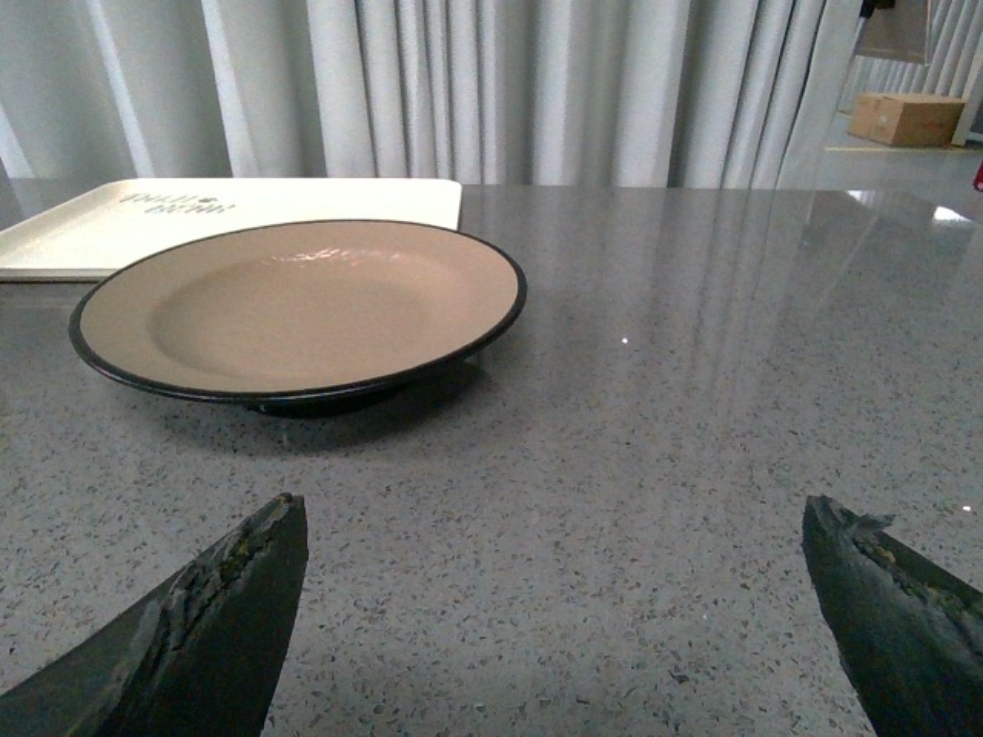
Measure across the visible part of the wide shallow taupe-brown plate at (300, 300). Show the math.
Physical size ≈ 21.1 cm
Edges: (71, 338), (526, 300)
Size in the image = √((526 - 71)² + (338 - 300)²) = 457 px
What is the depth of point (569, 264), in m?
0.487
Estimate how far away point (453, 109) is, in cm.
67.3
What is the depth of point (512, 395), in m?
0.321
